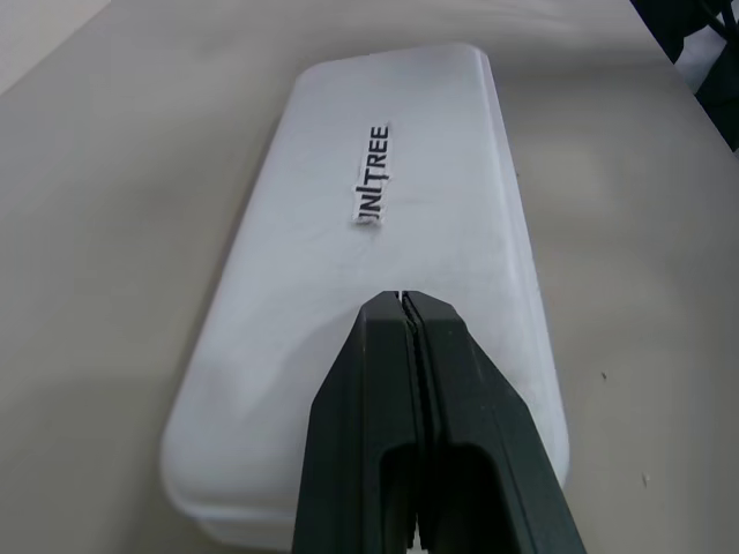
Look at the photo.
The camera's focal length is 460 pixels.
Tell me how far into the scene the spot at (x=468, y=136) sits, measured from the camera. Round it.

0.14 m

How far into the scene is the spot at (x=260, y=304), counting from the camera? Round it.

0.11 m

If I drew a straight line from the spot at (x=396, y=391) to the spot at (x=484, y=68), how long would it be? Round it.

0.15 m

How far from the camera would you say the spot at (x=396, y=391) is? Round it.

0.06 m

